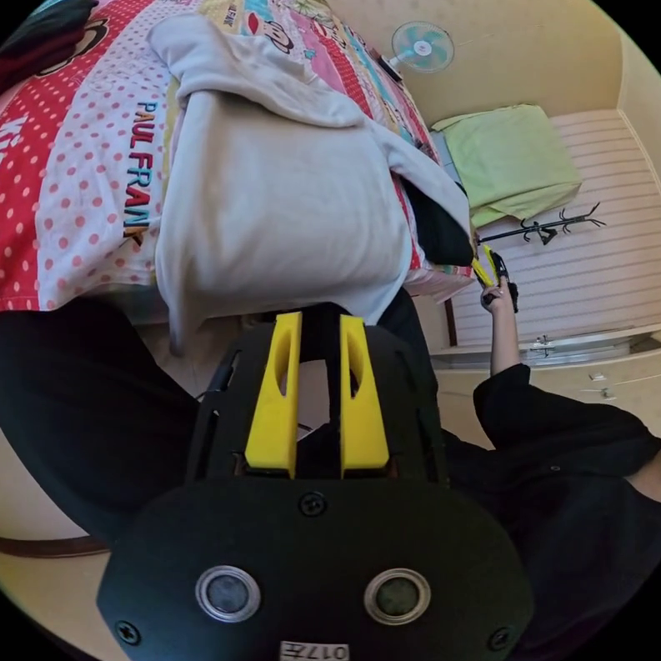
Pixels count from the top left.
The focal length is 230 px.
Taking depth into account, the point at (475, 293) and the point at (187, 241) are 298 centimetres apart.
The estimated depth of the point at (475, 293) from the camera is 249 centimetres.
Between the point at (517, 249) and the point at (353, 302), the distance is 263 centimetres.
Relative to the camera, the point at (342, 231) sits at a depth of 37 centimetres.
The point at (331, 137) sits 39 centimetres from the camera.
Between the point at (353, 302) and the point at (187, 241), the more distant from the lens is the point at (353, 302).
